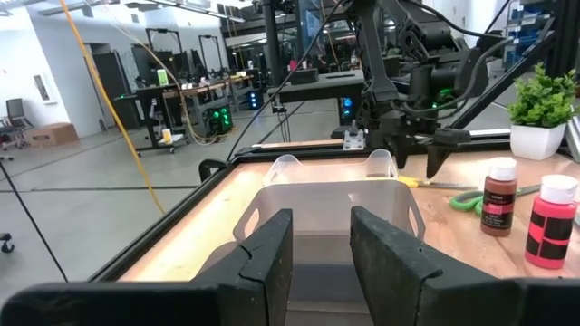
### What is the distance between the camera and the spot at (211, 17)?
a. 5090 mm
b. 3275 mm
a. 5090 mm

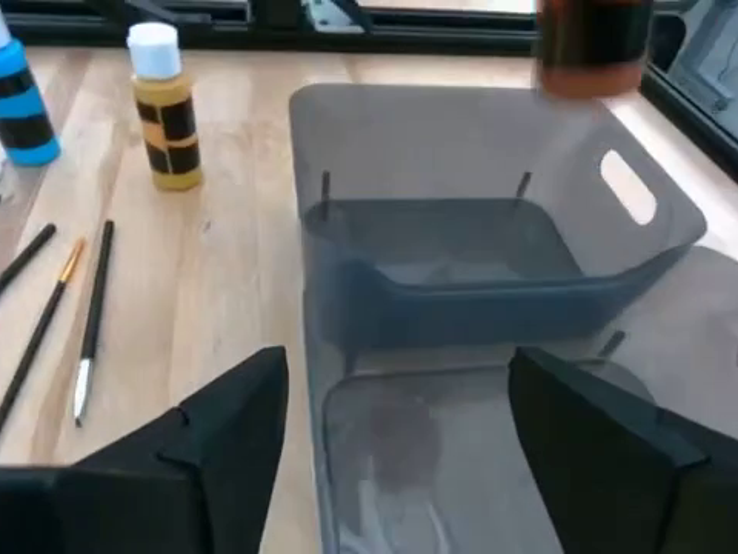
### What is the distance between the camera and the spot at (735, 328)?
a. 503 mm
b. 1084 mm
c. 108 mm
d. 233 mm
d. 233 mm

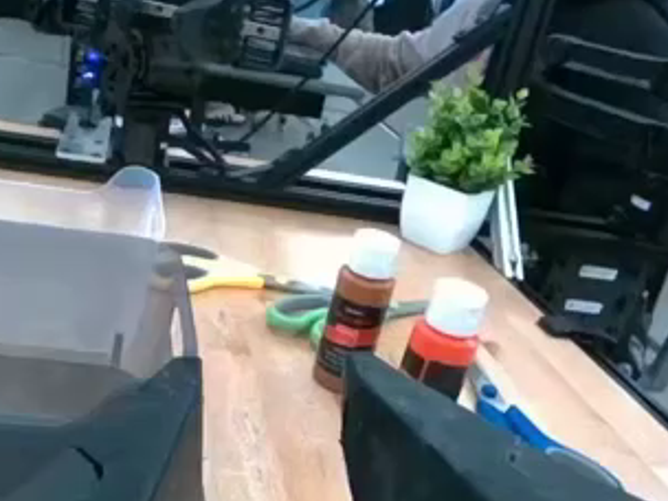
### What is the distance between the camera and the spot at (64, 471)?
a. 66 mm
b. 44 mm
a. 66 mm

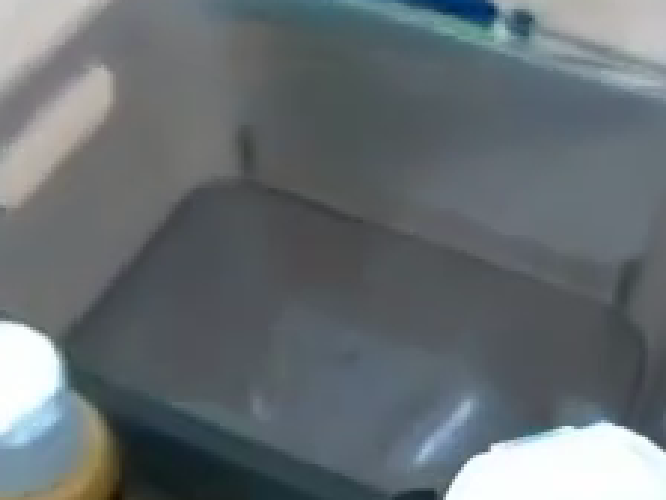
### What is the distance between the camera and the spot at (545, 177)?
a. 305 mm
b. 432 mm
a. 305 mm

